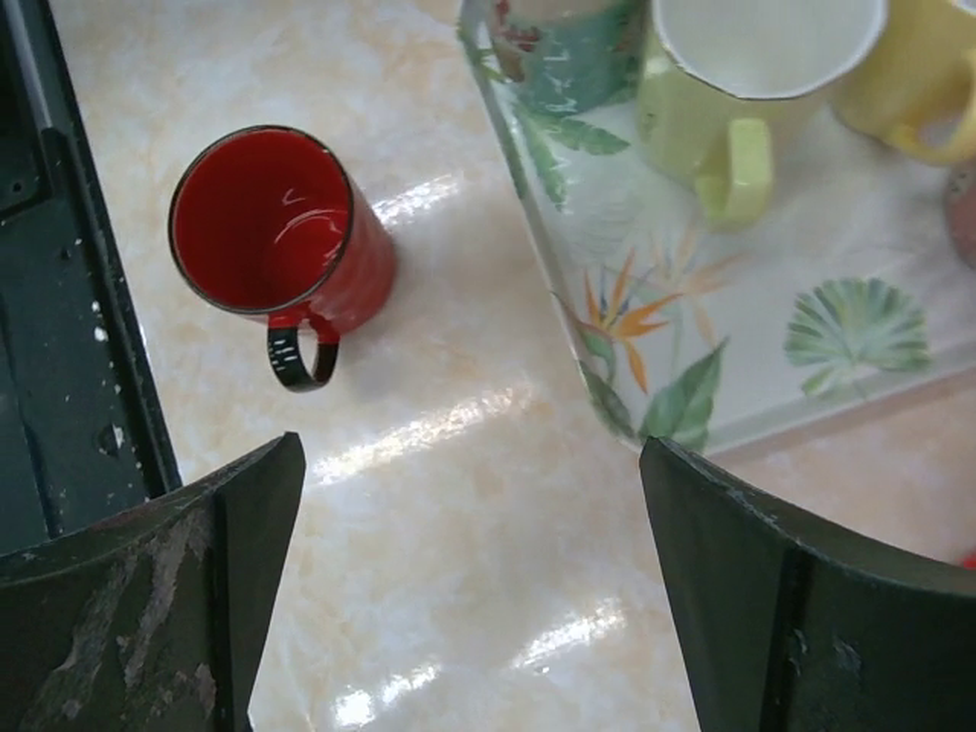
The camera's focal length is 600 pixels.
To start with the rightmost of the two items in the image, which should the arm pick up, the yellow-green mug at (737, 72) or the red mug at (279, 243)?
the yellow-green mug
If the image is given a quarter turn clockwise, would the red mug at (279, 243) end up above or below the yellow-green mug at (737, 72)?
above
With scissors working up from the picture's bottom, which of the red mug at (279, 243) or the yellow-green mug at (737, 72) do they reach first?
the red mug
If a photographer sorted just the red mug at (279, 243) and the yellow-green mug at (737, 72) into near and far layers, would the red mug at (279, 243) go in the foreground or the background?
the background
